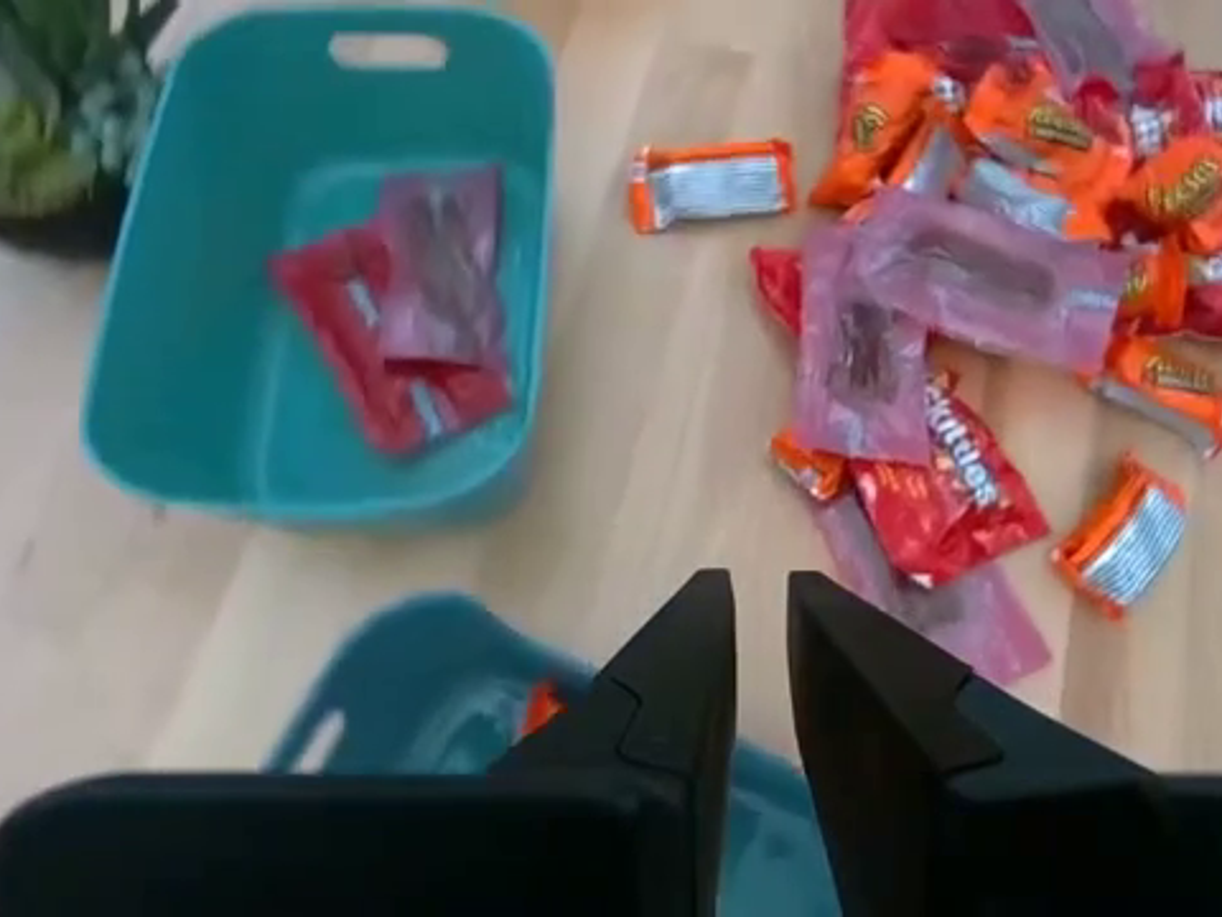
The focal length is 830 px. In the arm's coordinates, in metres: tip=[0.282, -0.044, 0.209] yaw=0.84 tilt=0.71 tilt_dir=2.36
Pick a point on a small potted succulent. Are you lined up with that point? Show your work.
Small potted succulent: pixel (14, 80)
Where the gripper would land if it went straight down: (700, 720)
Gap right in the picture ≈ -0.260 m
Gap up in the picture ≈ 0.223 m
Picture right, in the arm's axes = (cos(yaw), sin(yaw)) = (cos(0.84), sin(0.84)) = (0.667, 0.745)
Picture up, in the arm's axes = (-sin(yaw), cos(yaw)) = (-0.745, 0.667)
Move = gap right × picture right + gap up × picture up = -0.260 × (0.667, 0.745) + 0.223 × (-0.745, 0.667) = (-0.340, -0.045) m
Target = tip + move = (0.282, -0.044) + (-0.340, -0.045) = (-0.058, -0.089) m
Length of the move = √((-0.340)² + (-0.045)²) = 0.343 m
Lined up (within 0.02 m)? 0.343 ≥ 0.02, so no
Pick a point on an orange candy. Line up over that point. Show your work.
Orange candy: pixel (1195, 189)
Where the gripper would land if it went straight down: (700, 720)
Gap right in the picture ≈ 0.222 m
Gap up in the picture ≈ 0.226 m
Picture right, in the arm's axes = (cos(yaw), sin(yaw)) = (cos(0.84), sin(0.84)) = (0.667, 0.745)
Picture up, in the arm's axes = (-sin(yaw), cos(yaw)) = (-0.745, 0.667)
Move = gap right × picture right + gap up × picture up = 0.222 × (0.667, 0.745) + 0.226 × (-0.745, 0.667) = (-0.020, 0.316) m
Target = tip + move = (0.282, -0.044) + (-0.020, 0.316) = (0.262, 0.272) m
Length of the move = √((-0.020)² + 0.316²) = 0.317 m
Lined up to begin with (within 0.02 m)? 0.317 ≥ 0.02, so no
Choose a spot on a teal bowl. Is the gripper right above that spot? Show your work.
Teal bowl: pixel (222, 434)
Where the gripper would land if it went straight down: (700, 720)
Gap right in the picture ≈ -0.192 m
Gap up in the picture ≈ 0.107 m
Picture right, in the arm's axes = (cos(yaw), sin(yaw)) = (cos(0.84), sin(0.84)) = (0.667, 0.745)
Picture up, in the arm's axes = (-sin(yaw), cos(yaw)) = (-0.745, 0.667)
Move = gap right × picture right + gap up × picture up = -0.192 × (0.667, 0.745) + 0.107 × (-0.745, 0.667) = (-0.208, -0.072) m
Target = tip + move = (0.282, -0.044) + (-0.208, -0.072) = (0.074, -0.116) m
Length of the move = √((-0.208)² + (-0.072)²) = 0.220 m
Lined up (within 0.02 m)? 0.220 ≥ 0.02, so no
